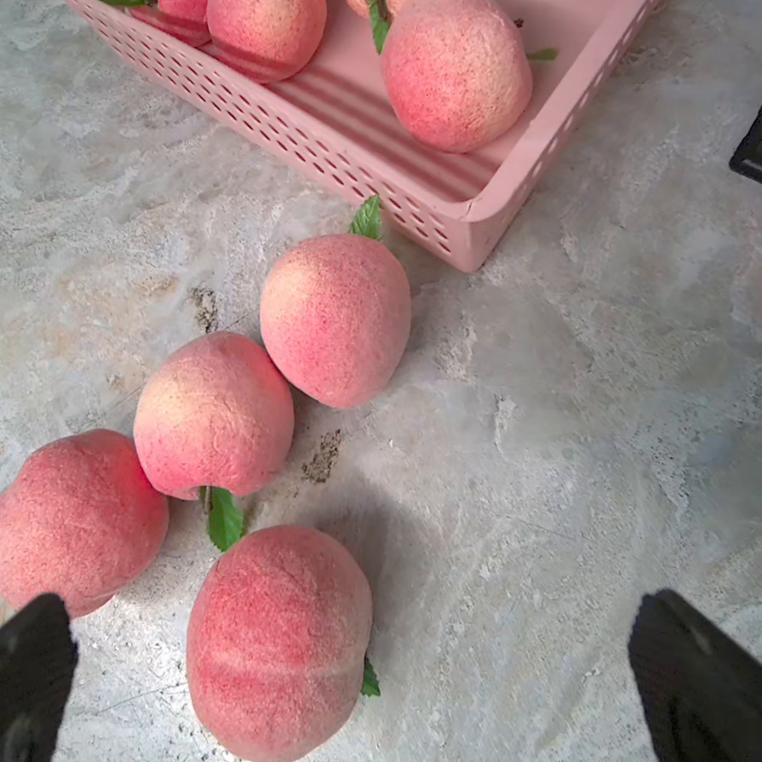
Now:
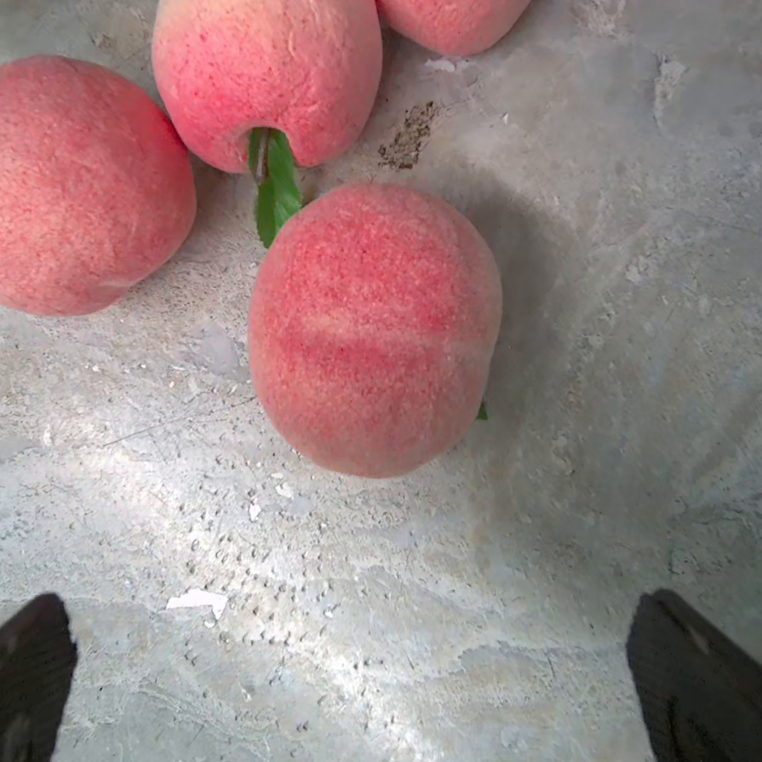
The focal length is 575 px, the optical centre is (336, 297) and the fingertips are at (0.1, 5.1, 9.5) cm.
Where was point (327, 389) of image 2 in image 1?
[225, 708]
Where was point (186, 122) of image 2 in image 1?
[154, 481]
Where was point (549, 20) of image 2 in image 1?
[419, 367]
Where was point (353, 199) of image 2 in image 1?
[250, 559]
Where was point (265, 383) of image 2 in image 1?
[191, 695]
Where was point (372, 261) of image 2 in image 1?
[255, 613]
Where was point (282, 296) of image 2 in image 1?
[201, 633]
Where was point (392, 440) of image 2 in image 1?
[273, 744]
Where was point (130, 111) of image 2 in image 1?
[118, 478]
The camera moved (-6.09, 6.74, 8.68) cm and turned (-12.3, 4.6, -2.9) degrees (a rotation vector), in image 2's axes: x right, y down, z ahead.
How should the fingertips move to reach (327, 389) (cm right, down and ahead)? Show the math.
Same point in image 1: (225, 708)
Lens distortion: small, but non-square pixels can throw off triangulation
Depth: about 14.0 cm
Right of the camera = (x - centre x) * depth / focal length = (327 - 336) * 14.0 / 575 = -0.2 cm
Down from the camera = (y - centre y) * depth / focal length = (389 - 297) * 14.0 / 575 = 2.2 cm
From the fingertips = (right, down, depth) - fingertips = (-0.2, 2.2, 14.0) - (0.1, 5.1, 9.5) = (-0.3, -2.9, 4.5) cm
Would closing now pinch that exact spot? no
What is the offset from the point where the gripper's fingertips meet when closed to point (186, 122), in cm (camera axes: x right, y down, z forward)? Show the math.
Same point in image 1: (154, 481)
Lens distortion: small, but non-square pixels can throw off triangulation
Depth: about 18.0 cm
Right of the camera: about -4.7 cm
Down from the camera: about -5.1 cm
From the fingertips = (right, down, depth) - fingertips = (-4.7, -5.1, 18.0) - (0.1, 5.1, 9.5) = (-4.8, -10.2, 8.5) cm
Would closing now pinch that exact spot? no
